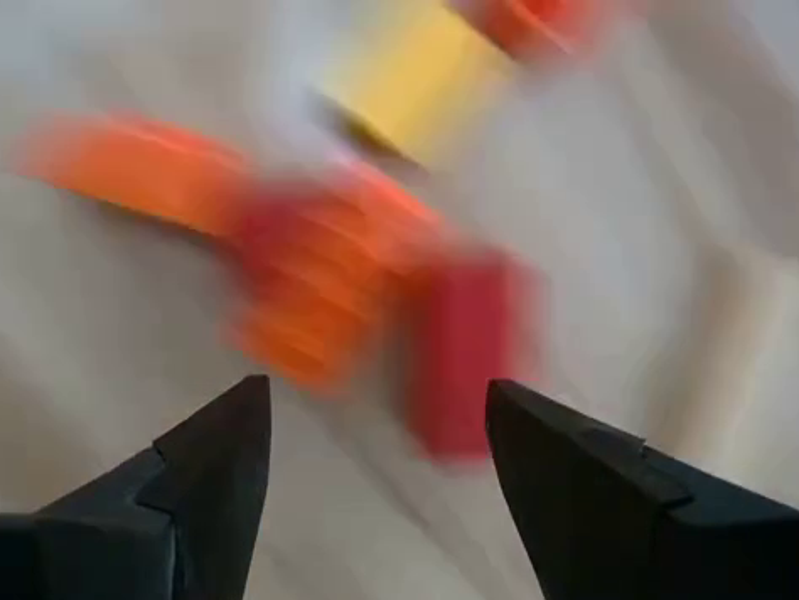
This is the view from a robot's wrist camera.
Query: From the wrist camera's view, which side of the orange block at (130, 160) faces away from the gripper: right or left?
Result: left
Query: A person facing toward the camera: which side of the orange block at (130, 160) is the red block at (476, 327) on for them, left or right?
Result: left
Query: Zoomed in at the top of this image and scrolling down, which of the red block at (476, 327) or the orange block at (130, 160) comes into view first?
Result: the orange block
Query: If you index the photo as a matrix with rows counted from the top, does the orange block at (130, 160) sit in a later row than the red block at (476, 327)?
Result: no
